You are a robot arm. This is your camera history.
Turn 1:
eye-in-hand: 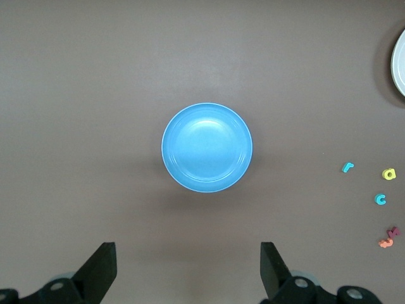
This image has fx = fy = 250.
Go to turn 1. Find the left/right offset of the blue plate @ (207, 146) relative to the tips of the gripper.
Right 0.016 m.
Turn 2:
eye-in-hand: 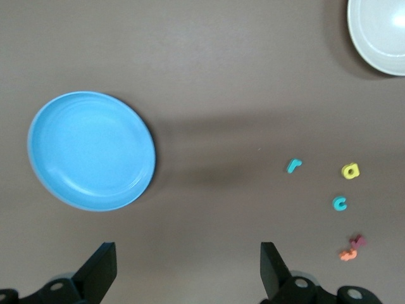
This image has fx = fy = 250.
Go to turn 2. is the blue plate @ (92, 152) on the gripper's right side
Nope.
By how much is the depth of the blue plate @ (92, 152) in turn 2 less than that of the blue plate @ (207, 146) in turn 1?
0.146 m.
